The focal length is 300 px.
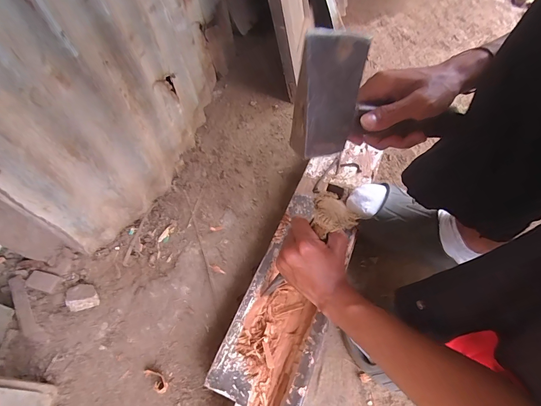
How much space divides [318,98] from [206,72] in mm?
626

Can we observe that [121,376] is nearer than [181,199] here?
Yes

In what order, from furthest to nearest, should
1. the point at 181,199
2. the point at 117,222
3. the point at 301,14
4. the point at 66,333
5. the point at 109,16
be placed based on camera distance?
the point at 301,14
the point at 181,199
the point at 117,222
the point at 66,333
the point at 109,16

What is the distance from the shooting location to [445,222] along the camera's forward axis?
490 millimetres

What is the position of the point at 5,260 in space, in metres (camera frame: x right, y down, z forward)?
(-0.506, 0.110, 0.578)

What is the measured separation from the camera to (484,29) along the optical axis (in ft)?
3.333

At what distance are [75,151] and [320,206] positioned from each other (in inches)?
15.14

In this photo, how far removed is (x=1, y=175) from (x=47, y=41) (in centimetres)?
18.2

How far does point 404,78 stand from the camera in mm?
308

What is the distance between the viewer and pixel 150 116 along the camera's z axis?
58.7 cm

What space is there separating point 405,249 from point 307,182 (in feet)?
0.725

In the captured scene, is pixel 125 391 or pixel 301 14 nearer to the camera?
pixel 125 391

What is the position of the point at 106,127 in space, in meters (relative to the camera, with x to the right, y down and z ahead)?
(-0.274, -0.125, 0.505)

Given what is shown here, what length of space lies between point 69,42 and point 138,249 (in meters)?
0.380

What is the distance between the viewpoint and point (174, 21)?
2.014ft

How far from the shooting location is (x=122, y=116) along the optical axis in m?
0.525

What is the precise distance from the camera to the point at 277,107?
813 millimetres

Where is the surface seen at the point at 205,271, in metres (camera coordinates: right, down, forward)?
(-0.122, 0.129, 0.568)

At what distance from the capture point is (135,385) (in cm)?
46.7

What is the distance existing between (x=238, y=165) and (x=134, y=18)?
346 mm

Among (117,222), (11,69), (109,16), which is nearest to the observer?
(11,69)

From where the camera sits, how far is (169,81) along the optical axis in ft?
1.984

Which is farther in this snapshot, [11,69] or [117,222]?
[117,222]
